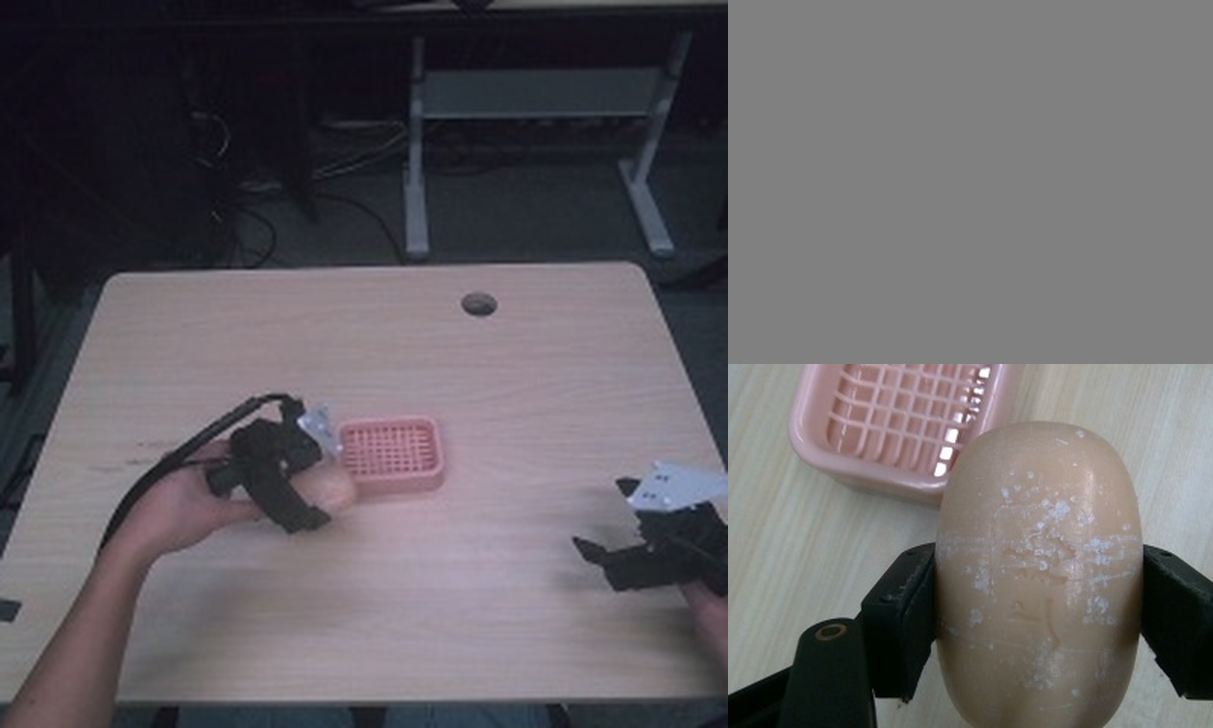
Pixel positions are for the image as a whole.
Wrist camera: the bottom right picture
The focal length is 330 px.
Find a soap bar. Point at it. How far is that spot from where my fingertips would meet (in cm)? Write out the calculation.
Where the fingertips would meet: pixel (1033, 568), depth ~ 11.4 cm
Soap bar: pixel (1041, 563), depth ~ 7.3 cm
Forward = object depth - fingertip depth = 7.3 - 11.4 = -4.1 cm
Right of the fingertips ~ -0.2 cm
Down from the fingertips ~ -0.4 cm
Total distance = sqrt(forward**2 + right**2 + down**2) = sqrt((-4.1)**2 + (-0.2)**2 + (-0.4)**2) = 4.1 cm
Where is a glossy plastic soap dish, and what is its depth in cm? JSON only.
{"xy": [904, 433], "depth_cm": 14.4}
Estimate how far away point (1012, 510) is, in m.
0.075
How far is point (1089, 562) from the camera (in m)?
0.074
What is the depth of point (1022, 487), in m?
0.075
